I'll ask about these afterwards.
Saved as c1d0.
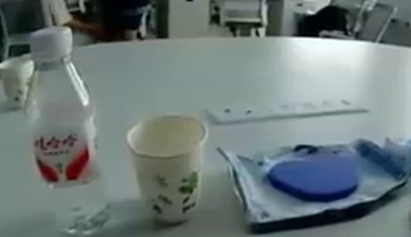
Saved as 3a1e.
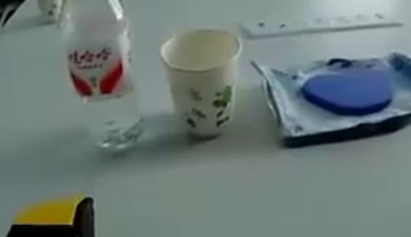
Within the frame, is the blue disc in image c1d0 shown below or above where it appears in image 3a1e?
below

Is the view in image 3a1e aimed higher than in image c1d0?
no

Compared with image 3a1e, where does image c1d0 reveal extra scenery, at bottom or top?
top

